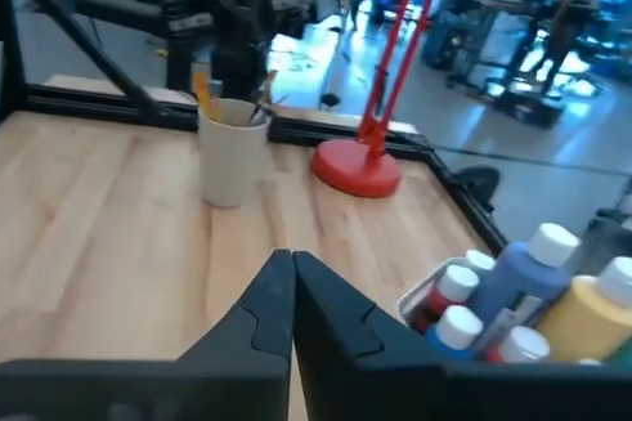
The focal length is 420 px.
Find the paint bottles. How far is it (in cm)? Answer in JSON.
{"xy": [530, 280], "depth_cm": 31.2}
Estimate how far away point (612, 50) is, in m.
4.37
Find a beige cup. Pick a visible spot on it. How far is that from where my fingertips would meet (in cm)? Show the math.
Where the fingertips would meet: pixel (298, 295), depth ≈ 10.9 cm
Beige cup: pixel (233, 157), depth ≈ 49.9 cm
Ahead = object depth - fingertip depth = 49.9 - 10.9 = 39.0 cm
Right of the fingertips ≈ -3.9 cm
Down from the fingertips ≈ -9.7 cm
Distance = √(ahead² + right² + down²) = √(39.0² + (-3.9)² + (-9.7)²) = 40.4 cm
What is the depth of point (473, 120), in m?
3.72
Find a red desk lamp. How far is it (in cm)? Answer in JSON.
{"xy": [357, 169], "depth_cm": 65.1}
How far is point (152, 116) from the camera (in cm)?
70.2
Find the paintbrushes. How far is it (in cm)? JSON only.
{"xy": [202, 94], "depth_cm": 45.6}
